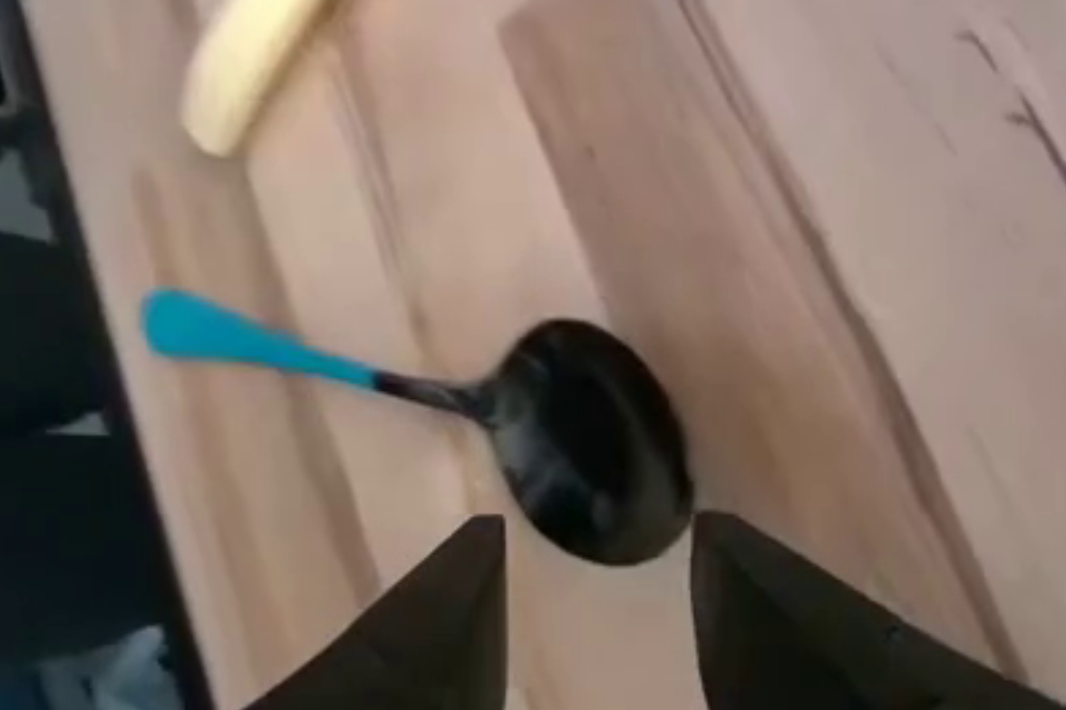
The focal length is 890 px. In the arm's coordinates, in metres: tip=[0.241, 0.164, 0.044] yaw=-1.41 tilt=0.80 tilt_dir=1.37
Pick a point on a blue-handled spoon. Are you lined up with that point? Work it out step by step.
Blue-handled spoon: pixel (569, 409)
Going straight down, the gripper lands at: (794, 484)
Gap right in the image ≈ -0.028 m
Gap up in the image ≈ 0.012 m
Image right, in the arm's axes = (cos(yaw), sin(yaw)) = (cos(-1.41), sin(-1.41)) = (0.160, -0.987)
Image up, in the arm's axes = (-sin(yaw), cos(yaw)) = (0.987, 0.160)
Move = gap right × image right + gap up × image up = -0.028 × (0.160, -0.987) + 0.012 × (0.987, 0.160) = (0.007, 0.030) m
Goal = tip + move = (0.241, 0.164) + (0.007, 0.030) = (0.248, 0.194) m
Distance to move = √(0.007² + 0.030²) = 0.031 m
Lined up (within 0.02 m)? 0.031 ≥ 0.02, so no
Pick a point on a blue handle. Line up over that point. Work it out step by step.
Blue handle: pixel (197, 330)
Going straight down, the gripper lands at: (794, 484)
Gap right in the image ≈ -0.180 m
Gap up in the image ≈ 0.021 m
Image right, in the arm's axes = (cos(yaw), sin(yaw)) = (cos(-1.41), sin(-1.41)) = (0.160, -0.987)
Image up, in the arm's axes = (-sin(yaw), cos(yaw)) = (0.987, 0.160)
Move = gap right × image right + gap up × image up = -0.180 × (0.160, -0.987) + 0.021 × (0.987, 0.160) = (-0.008, 0.181) m
Goal = tip + move = (0.241, 0.164) + (-0.008, 0.181) = (0.233, 0.345) m
Distance to move = √((-0.008)² + 0.181²) = 0.181 m
Already lined up (within 0.02 m)? 0.181 ≥ 0.02, so no
